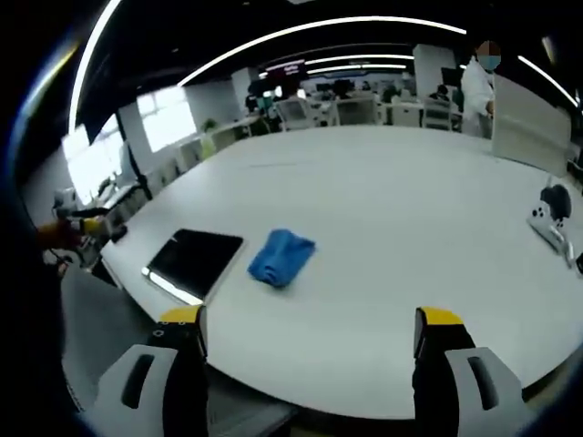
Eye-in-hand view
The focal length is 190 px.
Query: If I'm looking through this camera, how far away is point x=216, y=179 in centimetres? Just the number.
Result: 67.0
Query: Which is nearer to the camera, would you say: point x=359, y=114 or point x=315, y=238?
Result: point x=315, y=238
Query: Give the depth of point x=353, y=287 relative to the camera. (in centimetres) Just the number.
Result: 22.8
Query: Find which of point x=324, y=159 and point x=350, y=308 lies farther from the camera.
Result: point x=324, y=159
